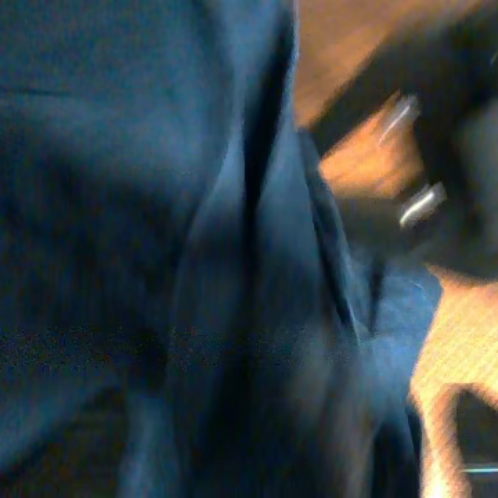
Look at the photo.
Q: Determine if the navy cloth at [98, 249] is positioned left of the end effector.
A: Yes
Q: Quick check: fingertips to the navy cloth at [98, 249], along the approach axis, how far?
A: 0.108 metres
